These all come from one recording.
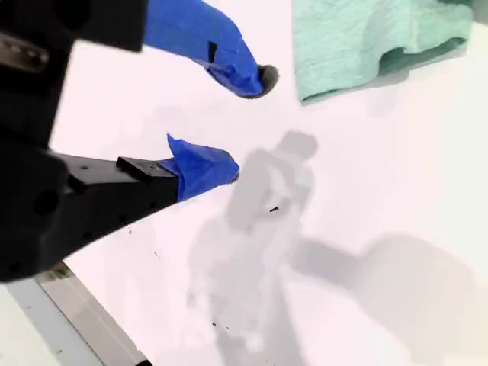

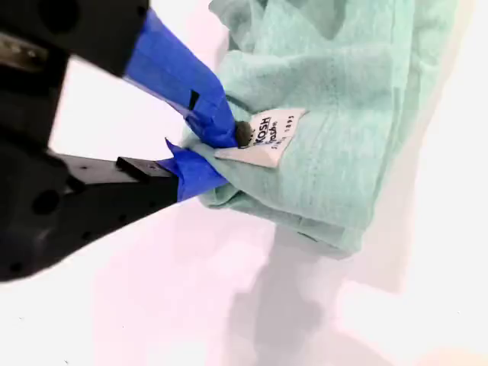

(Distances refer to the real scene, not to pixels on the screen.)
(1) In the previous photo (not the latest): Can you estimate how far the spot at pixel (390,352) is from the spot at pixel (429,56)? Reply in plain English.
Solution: The straight-line distance between the spot at pixel (429,56) and the spot at pixel (390,352) is 11.9 cm.
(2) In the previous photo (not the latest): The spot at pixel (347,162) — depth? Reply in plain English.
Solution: The distance from the camera to the spot at pixel (347,162) is 13.6 cm.
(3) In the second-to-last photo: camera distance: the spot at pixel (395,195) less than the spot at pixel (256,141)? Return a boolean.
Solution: true
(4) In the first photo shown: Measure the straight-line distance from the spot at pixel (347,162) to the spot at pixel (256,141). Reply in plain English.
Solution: A string stretched from the spot at pixel (347,162) to the spot at pixel (256,141) would measure 4.9 cm.
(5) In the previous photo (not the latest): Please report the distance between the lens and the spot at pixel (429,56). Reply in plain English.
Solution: The camera's distance to the spot at pixel (429,56) comes out to 12.2 cm.
